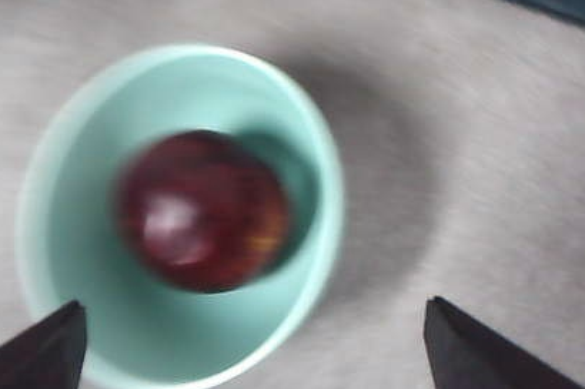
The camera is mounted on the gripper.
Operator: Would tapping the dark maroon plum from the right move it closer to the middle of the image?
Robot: No.
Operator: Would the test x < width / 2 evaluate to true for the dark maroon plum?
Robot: Yes.
